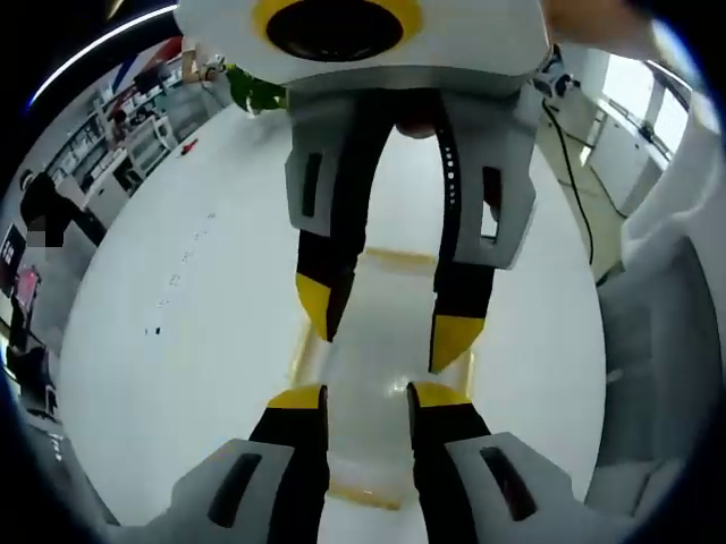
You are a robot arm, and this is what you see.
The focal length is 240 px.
Operator: Estimate the camera's range to the white desk located at <204, 340>.
Robot: 23.1cm
Operator: How much distance separates the camera from the spot at <570, 268>?
Robot: 24.2cm
Operator: Which is closer: the spot at <167, 342>, the spot at <305, 302>?
Robot: The spot at <305, 302>
Operator: Is the spot at <258, 252> farther from the camera than the spot at <237, 357>? (Y/N)
Robot: Y
